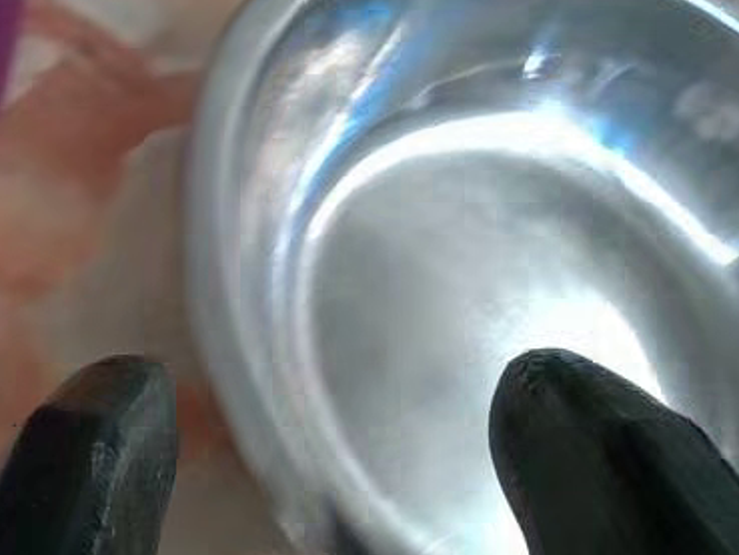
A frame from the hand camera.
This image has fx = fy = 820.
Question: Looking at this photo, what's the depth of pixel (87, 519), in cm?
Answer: 6.2 cm

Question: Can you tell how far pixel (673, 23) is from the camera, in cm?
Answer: 19.6 cm

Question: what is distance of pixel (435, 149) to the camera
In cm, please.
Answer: 19.3 cm

